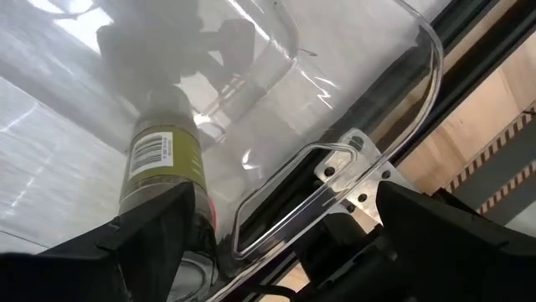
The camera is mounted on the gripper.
The olive-labelled jar at <161, 164> is at a depth of 136 millimetres.
The lateral shift required before the jaws line up with the olive-labelled jar at <161, 164> is 64 millimetres left.
